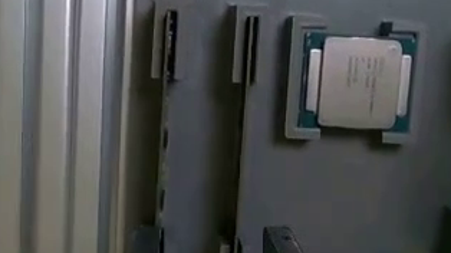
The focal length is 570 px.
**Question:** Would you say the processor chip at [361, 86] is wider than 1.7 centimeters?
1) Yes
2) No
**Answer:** 1

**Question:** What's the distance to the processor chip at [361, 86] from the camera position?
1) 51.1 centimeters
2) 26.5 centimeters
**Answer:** 2

